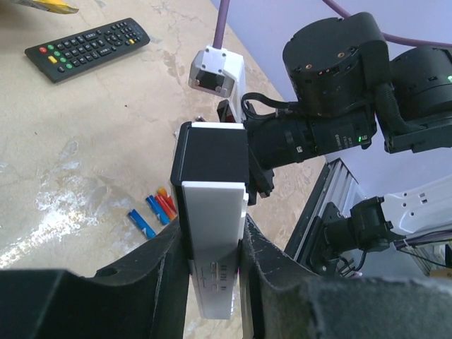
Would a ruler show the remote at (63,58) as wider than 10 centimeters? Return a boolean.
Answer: false
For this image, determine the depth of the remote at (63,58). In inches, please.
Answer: 13.5 inches
